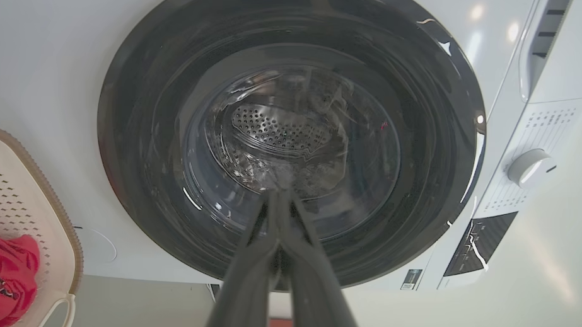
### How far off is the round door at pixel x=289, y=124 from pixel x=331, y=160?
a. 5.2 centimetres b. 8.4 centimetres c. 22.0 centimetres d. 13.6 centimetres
b.

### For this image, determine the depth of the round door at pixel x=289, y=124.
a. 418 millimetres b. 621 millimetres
a.

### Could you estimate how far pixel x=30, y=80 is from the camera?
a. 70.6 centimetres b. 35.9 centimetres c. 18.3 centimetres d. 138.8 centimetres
b.

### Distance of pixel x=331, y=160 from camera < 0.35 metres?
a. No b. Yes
a.

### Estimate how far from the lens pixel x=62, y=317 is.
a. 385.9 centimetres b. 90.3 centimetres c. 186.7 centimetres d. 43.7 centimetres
d.

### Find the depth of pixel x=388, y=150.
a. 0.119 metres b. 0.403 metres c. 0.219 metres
b.

